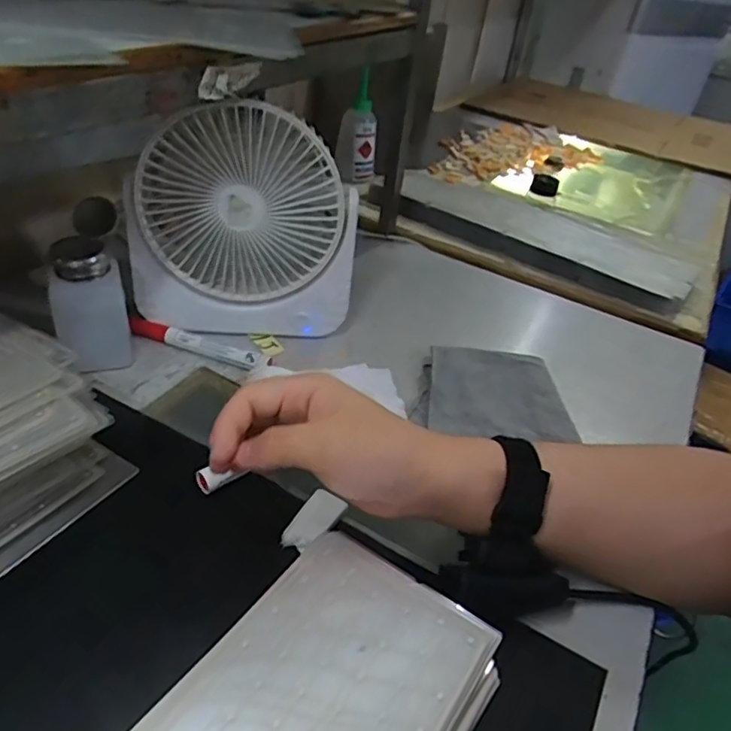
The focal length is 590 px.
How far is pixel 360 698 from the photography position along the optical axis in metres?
0.290

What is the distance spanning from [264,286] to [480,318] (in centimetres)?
23.3

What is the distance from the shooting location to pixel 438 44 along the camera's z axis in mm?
1228

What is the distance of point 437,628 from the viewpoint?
31.6 centimetres

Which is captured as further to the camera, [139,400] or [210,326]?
[210,326]

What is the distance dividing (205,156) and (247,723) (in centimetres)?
38.1

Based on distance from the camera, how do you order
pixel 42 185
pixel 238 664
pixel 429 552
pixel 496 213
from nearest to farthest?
1. pixel 238 664
2. pixel 429 552
3. pixel 42 185
4. pixel 496 213

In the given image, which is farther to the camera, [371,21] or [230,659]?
[371,21]

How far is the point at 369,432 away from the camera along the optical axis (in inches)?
12.82

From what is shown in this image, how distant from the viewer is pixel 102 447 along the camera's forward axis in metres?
0.419

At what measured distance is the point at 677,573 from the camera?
35.5 centimetres

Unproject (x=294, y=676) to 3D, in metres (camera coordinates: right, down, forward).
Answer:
(-0.036, 0.156, 0.295)

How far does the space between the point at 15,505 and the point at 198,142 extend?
28.4 centimetres

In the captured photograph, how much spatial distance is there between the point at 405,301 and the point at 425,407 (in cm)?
16.6

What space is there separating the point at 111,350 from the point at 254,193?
0.172 metres

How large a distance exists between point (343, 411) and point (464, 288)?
37.6 centimetres

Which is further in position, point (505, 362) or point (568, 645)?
point (505, 362)

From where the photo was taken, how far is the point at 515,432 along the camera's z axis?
47.8 centimetres

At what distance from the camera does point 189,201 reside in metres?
0.480

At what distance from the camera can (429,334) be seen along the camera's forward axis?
1.918 ft

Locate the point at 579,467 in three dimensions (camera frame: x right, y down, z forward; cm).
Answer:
(13.0, 6.2, 36.0)

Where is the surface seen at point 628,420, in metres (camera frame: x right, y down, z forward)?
(0.246, 0.051, 0.551)

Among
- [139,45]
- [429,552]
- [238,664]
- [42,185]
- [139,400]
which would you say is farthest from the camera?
[42,185]
